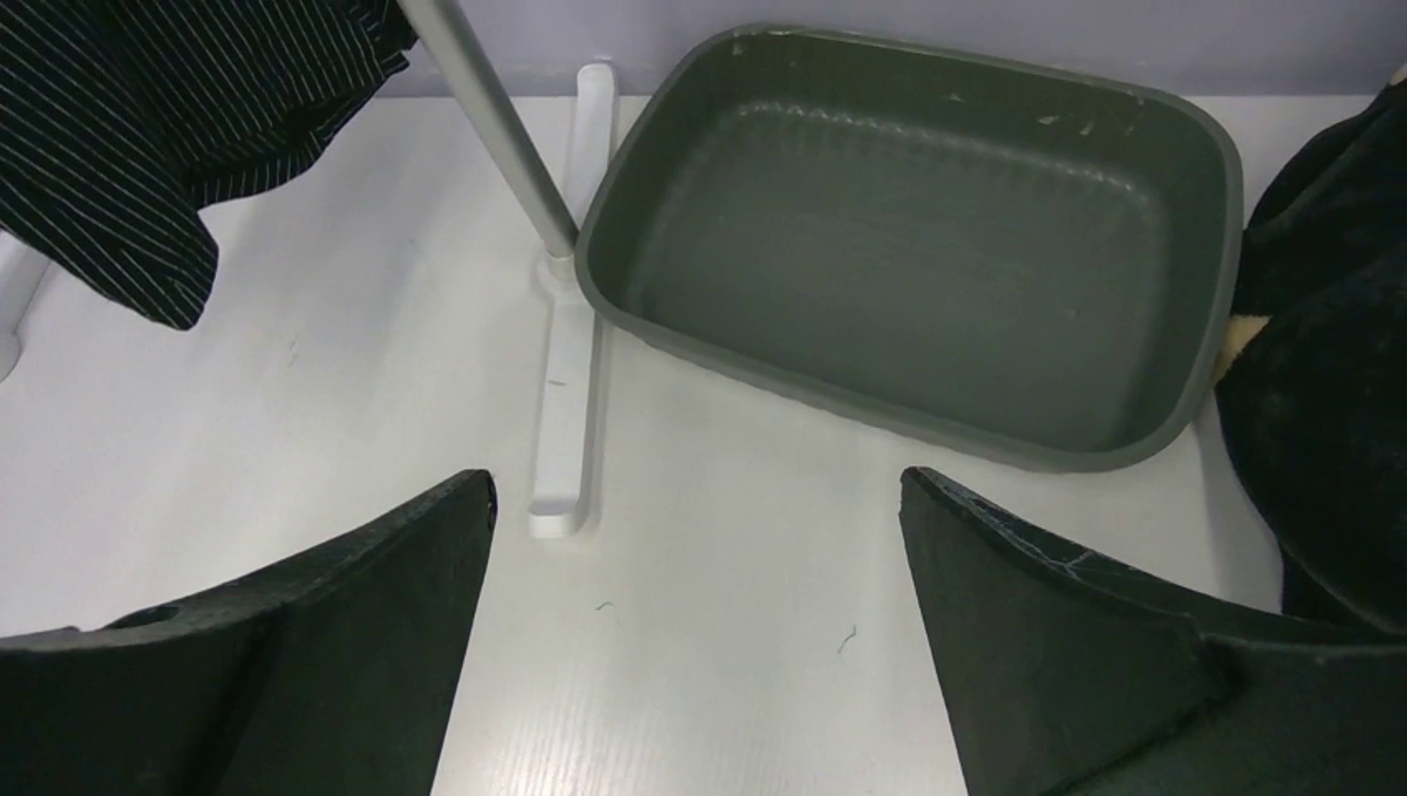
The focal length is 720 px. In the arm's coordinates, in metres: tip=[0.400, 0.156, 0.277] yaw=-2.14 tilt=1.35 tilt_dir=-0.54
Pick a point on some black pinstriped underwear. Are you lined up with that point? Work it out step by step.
Black pinstriped underwear: pixel (141, 116)
Where the gripper would land, going straight down: (765, 649)
Offset right in the picture ≈ -0.212 m
Offset up in the picture ≈ 0.165 m
Picture right, in the arm's axes = (cos(yaw), sin(yaw)) = (cos(-2.14), sin(-2.14)) = (-0.539, -0.842)
Picture up, in the arm's axes = (-sin(yaw), cos(yaw)) = (0.842, -0.539)
Move = offset right × picture right + offset up × picture up = -0.212 × (-0.539, -0.842) + 0.165 × (0.842, -0.539) = (0.253, 0.090) m
New position = tip + move = (0.400, 0.156) + (0.253, 0.090) = (0.653, 0.246) m
Length of the move = √(0.253² + 0.090²) = 0.269 m
Lined up (within 0.02 m)? 0.269 ≥ 0.02, so no
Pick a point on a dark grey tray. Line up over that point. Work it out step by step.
Dark grey tray: pixel (929, 232)
Where the gripper would land, going straight down: (765, 649)
Offset right in the picture ≈ 0.121 m
Offset up in the picture ≈ 0.259 m
Picture right, in the arm's axes = (cos(yaw), sin(yaw)) = (cos(-2.14), sin(-2.14)) = (-0.539, -0.842)
Picture up, in the arm's axes = (-sin(yaw), cos(yaw)) = (0.842, -0.539)
Move = offset right × picture right + offset up × picture up = 0.121 × (-0.539, -0.842) + 0.259 × (0.842, -0.539) = (0.153, -0.241) m
New position = tip + move = (0.400, 0.156) + (0.153, -0.241) = (0.553, -0.085) m
Length of the move = √(0.153² + (-0.241)²) = 0.285 m
Lined up already (within 0.02 m)? 0.285 ≥ 0.02, so no
